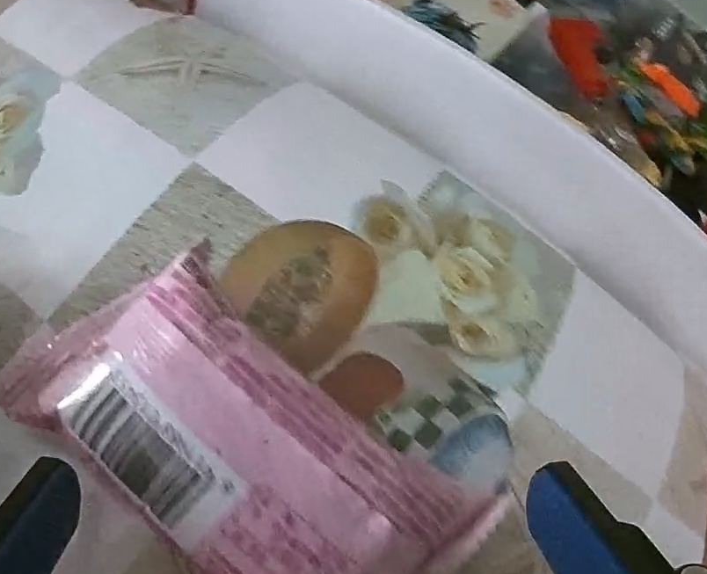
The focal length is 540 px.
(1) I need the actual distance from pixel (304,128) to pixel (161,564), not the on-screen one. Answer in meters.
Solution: approx. 0.141 meters
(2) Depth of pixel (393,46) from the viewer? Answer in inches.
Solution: approx. 7.7 inches
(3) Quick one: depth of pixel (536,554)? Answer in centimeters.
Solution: approx. 13.7 centimeters
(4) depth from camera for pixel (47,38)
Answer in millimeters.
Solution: approx. 171 millimeters
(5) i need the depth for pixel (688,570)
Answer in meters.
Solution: approx. 0.066 meters
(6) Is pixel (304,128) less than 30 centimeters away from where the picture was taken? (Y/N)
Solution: Y
